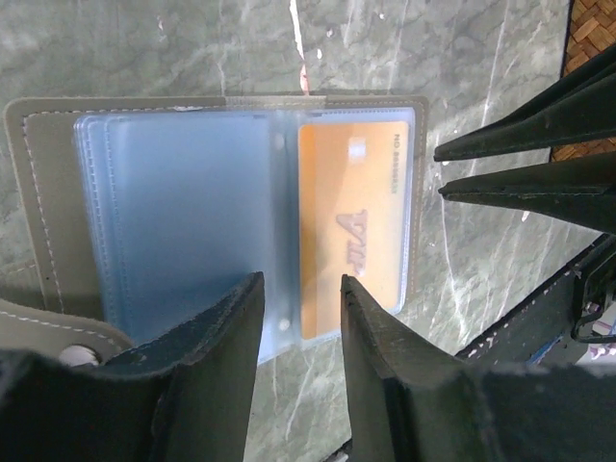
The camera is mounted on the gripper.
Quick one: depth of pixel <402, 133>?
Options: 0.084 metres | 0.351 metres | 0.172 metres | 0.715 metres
0.172 metres

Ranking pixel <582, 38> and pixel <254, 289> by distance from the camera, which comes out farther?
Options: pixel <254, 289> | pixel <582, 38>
pixel <582, 38>

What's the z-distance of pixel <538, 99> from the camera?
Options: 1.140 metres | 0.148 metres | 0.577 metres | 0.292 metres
0.148 metres

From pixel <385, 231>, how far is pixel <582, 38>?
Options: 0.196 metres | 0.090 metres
0.196 metres

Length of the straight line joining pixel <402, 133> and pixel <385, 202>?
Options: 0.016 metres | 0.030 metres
0.030 metres

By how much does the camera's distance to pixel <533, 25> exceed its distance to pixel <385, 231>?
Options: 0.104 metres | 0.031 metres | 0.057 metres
0.057 metres

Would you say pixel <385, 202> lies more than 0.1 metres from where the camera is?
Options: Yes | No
Yes

